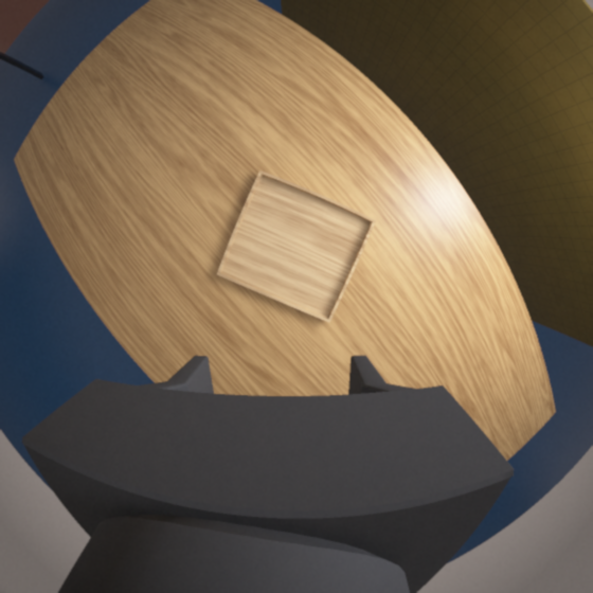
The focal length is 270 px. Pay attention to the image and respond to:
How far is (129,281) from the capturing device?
38.3 cm

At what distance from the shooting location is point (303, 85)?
0.32m

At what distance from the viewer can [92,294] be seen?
1.275ft

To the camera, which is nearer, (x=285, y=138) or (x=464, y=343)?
(x=285, y=138)

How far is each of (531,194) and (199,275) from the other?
71.9cm

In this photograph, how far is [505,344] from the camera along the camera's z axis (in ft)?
1.30

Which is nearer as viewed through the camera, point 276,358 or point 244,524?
point 244,524

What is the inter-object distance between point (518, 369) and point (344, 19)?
931mm

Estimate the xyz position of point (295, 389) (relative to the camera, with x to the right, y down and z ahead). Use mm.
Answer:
(-1, 147, 412)

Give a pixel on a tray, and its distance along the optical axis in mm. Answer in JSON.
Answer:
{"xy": [295, 246], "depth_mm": 367}

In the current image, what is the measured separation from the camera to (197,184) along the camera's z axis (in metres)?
0.35

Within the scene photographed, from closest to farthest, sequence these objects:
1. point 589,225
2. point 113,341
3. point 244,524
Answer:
point 244,524 < point 589,225 < point 113,341

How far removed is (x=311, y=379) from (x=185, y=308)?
0.22m

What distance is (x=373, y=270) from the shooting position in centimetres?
37.5

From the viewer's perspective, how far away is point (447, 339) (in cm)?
39.4

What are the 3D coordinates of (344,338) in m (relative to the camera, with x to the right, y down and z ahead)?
(0.072, 0.062, 0.395)

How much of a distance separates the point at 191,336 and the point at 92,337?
5.053 ft

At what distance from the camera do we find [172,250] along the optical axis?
373 millimetres
